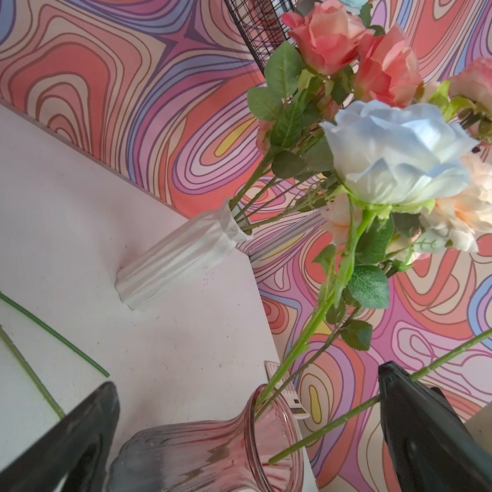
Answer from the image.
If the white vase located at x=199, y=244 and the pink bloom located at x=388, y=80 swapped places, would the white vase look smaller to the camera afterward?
no
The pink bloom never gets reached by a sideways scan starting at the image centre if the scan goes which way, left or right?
left
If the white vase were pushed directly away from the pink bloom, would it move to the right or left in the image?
left
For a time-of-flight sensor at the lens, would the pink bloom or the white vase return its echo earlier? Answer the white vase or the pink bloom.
the pink bloom
